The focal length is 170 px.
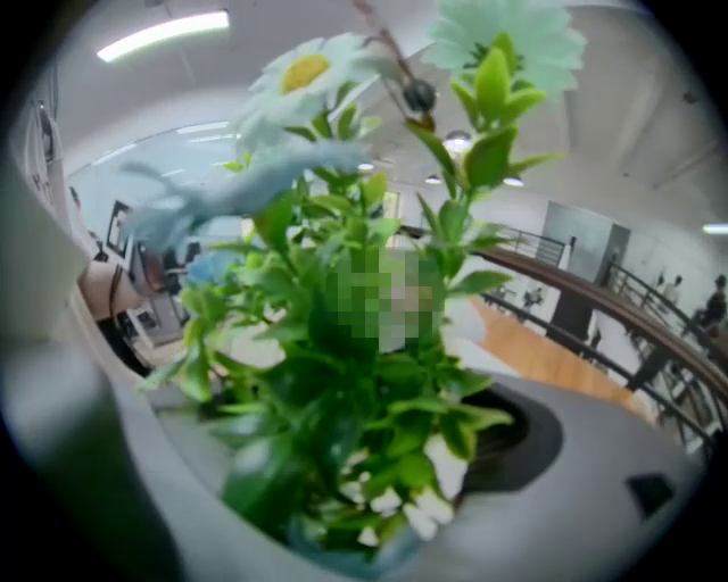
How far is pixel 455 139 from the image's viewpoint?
6.040ft

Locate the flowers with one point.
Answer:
[364, 341]

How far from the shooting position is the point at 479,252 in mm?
683

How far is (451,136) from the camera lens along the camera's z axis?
187.3cm
